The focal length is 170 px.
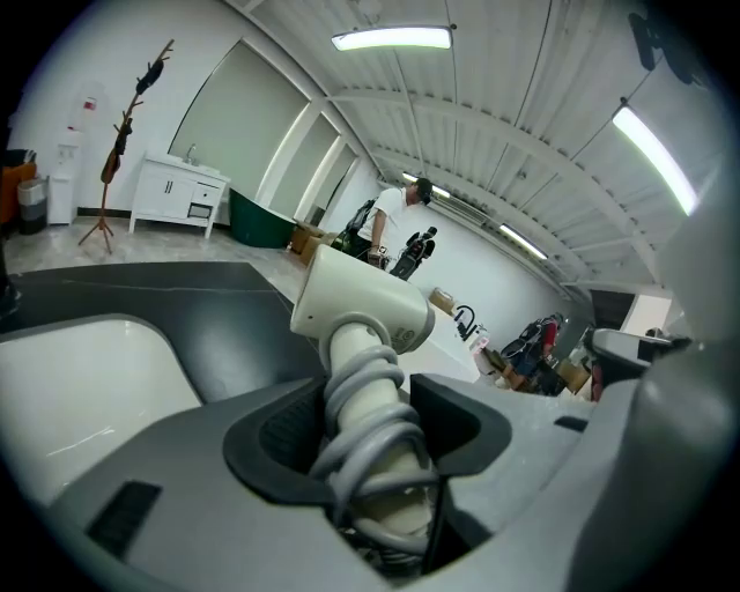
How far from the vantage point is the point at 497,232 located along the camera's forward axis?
3801 millimetres

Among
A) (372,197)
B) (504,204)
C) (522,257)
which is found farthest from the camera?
(372,197)

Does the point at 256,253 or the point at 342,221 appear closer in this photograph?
the point at 256,253

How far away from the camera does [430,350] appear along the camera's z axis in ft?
3.626

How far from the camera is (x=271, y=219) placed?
7.377 feet

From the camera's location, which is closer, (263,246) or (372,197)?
(263,246)

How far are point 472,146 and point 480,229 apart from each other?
2390mm

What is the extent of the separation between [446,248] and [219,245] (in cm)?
483.5

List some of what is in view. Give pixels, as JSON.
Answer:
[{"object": "cord", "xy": [368, 422]}]

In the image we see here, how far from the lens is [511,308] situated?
13.013 feet

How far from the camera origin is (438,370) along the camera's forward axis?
1.088m

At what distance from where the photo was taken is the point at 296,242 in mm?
2949

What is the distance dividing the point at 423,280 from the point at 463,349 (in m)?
3.622

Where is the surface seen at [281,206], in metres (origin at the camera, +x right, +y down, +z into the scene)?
(-1.679, -1.692, 2.989)

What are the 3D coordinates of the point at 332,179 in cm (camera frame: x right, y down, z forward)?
(-83.4, -267.5, 364.4)

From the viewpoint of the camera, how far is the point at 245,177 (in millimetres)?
2089

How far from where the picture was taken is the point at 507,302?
157.57 inches

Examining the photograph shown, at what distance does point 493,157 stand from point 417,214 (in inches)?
108.90
